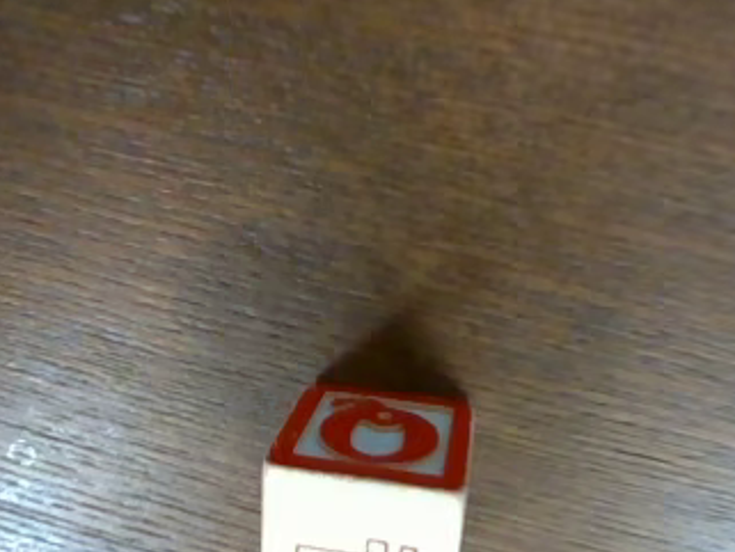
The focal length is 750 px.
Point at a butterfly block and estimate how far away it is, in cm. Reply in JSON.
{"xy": [374, 447], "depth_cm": 11.2}
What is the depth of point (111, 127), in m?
0.123
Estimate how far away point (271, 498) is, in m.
0.107
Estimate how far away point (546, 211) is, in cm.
11.6
